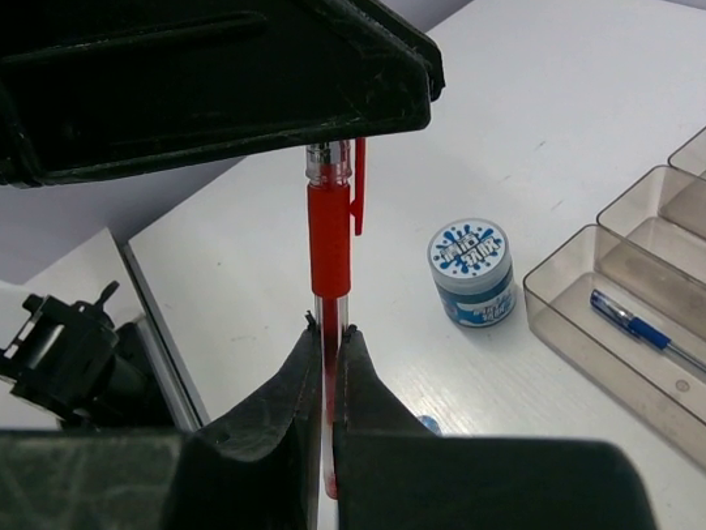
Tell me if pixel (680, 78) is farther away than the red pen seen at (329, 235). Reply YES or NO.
YES
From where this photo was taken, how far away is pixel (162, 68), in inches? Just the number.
4.0
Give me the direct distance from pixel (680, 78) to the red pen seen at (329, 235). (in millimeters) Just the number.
564
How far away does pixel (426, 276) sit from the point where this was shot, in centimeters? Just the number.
48.6
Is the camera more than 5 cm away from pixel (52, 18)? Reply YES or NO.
YES
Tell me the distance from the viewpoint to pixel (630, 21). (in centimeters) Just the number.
61.4
